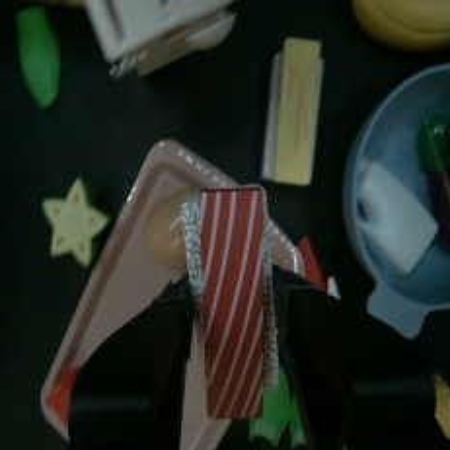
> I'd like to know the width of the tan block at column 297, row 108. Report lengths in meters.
About 0.036 meters, judging by the image.
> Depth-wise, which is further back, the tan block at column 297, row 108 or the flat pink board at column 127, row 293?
Looks like the flat pink board.
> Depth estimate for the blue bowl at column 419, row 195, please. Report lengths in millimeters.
Estimated at 241 millimeters.
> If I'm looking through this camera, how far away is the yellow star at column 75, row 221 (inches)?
Maybe 9.4 inches.
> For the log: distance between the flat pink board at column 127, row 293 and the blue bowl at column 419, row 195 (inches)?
Roughly 9.8 inches in a straight line.
